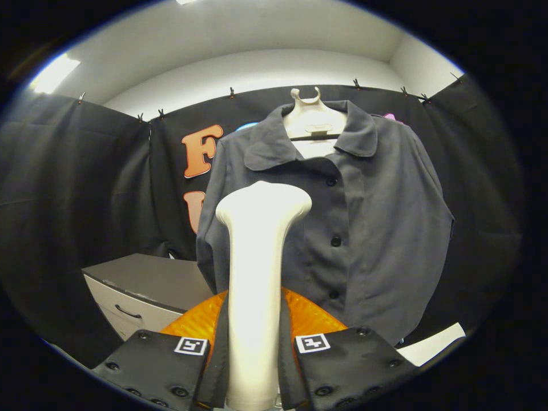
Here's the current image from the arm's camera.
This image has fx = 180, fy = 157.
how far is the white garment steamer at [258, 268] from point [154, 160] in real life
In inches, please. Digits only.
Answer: 49.1
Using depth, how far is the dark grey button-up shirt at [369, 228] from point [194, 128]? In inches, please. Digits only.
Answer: 45.5
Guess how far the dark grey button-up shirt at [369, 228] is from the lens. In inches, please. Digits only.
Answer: 9.2
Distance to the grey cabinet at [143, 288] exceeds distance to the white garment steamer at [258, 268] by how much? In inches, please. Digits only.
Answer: 8.3
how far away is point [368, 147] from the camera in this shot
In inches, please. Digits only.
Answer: 9.7
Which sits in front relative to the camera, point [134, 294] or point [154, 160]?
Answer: point [134, 294]
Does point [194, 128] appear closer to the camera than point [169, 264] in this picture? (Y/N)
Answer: N
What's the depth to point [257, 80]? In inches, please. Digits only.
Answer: 42.7
